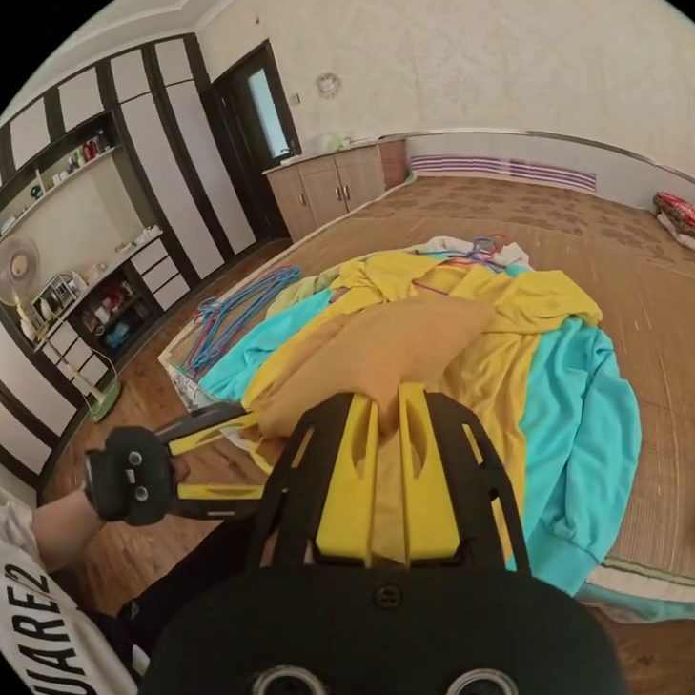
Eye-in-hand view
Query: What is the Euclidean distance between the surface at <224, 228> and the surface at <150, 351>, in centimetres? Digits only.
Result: 151.3
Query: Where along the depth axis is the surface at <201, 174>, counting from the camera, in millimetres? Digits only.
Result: 2317
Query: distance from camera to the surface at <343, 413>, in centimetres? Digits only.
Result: 9.7
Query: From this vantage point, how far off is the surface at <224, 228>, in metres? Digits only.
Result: 2.745
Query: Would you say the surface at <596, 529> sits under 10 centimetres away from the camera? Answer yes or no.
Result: No
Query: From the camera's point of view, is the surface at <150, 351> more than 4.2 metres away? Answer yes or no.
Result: No
